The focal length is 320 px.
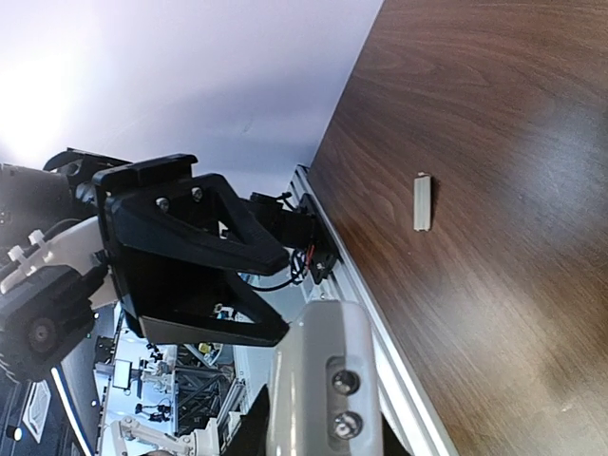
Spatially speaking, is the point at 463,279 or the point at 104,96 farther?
the point at 104,96

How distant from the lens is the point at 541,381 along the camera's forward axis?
0.168 metres

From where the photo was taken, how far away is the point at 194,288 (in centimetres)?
16.7

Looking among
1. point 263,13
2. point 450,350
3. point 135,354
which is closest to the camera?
point 450,350

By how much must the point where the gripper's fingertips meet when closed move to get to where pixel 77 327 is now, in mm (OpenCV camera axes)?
(-107, -9, 24)

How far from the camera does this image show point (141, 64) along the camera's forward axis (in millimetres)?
516

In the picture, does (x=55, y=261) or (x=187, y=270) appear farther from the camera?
(x=187, y=270)

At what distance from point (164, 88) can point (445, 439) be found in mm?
698

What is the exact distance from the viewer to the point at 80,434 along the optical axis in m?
2.610

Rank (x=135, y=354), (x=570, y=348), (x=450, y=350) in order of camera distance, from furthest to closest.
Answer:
(x=135, y=354) → (x=450, y=350) → (x=570, y=348)

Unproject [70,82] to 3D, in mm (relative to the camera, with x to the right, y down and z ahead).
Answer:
(-490, -296, 492)

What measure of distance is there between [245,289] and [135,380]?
11.814 ft

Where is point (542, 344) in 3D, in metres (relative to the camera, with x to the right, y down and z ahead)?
(0.167, 0.084, 0.177)

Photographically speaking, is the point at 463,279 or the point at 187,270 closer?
the point at 187,270

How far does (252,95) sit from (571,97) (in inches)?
21.67

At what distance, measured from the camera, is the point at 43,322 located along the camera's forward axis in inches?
3.80

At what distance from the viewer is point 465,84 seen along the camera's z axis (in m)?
0.295

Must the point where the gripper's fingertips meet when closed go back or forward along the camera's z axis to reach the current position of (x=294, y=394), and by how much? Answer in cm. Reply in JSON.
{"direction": "back", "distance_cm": 3.9}

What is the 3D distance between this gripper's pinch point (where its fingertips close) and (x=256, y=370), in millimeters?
663

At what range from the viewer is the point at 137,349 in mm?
3221

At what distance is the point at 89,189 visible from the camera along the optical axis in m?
0.201

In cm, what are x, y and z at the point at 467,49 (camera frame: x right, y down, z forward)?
(17.9, -19.9, 29.5)

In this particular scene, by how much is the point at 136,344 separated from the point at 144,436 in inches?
122.96

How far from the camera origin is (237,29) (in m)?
0.522

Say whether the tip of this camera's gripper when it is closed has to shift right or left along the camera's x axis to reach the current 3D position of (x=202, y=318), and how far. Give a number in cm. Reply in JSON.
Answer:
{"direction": "left", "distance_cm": 5.3}

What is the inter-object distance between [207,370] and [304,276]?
329.4 cm

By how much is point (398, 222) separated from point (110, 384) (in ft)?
12.208
